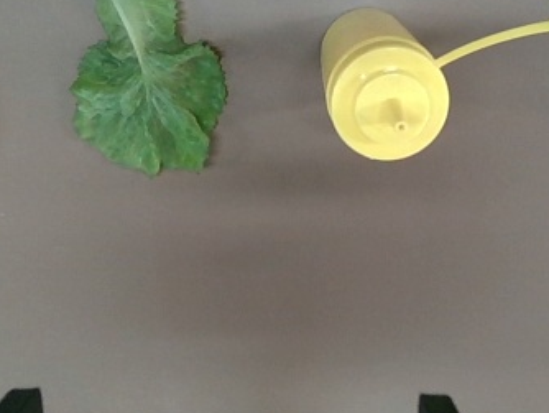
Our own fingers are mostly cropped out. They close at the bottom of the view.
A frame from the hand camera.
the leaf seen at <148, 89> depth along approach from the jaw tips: 12.9 inches
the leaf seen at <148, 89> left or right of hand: Left
